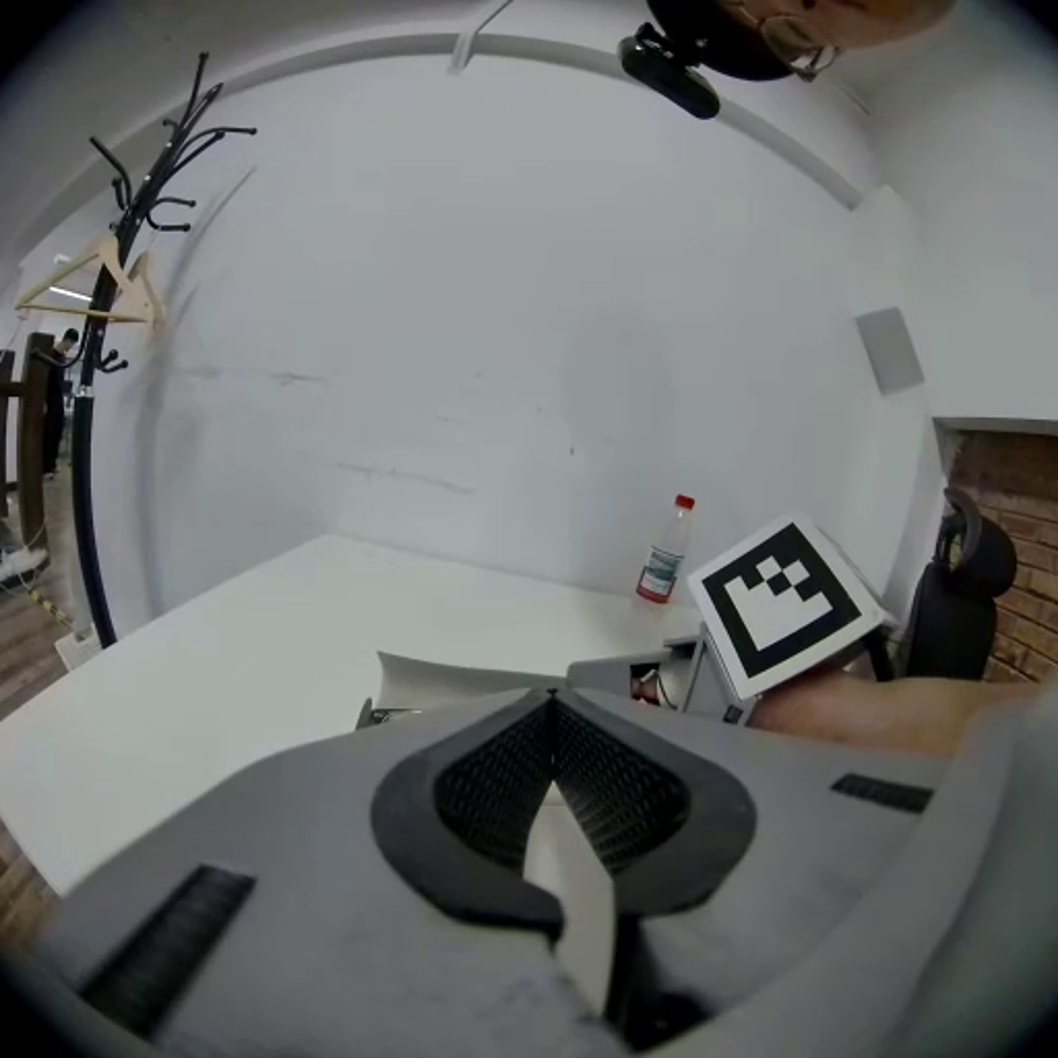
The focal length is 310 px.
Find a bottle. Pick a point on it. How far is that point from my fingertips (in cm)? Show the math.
Where the fingertips would meet: at (574, 669), depth ≈ 11.0 cm
Bottle: at (658, 581), depth ≈ 53.4 cm
Ahead = object depth - fingertip depth = 53.4 - 11.0 = 42.4 cm
Right of the fingertips ≈ 18.0 cm
Down from the fingertips ≈ 4.5 cm
Straight-line distance = sqrt(ahead^2 + right^2 + down^2) = sqrt(42.4^2 + 18.0^2 + 4.5^2) = 46.3 cm
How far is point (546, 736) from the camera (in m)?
0.093
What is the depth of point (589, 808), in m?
0.075
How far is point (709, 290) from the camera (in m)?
0.545
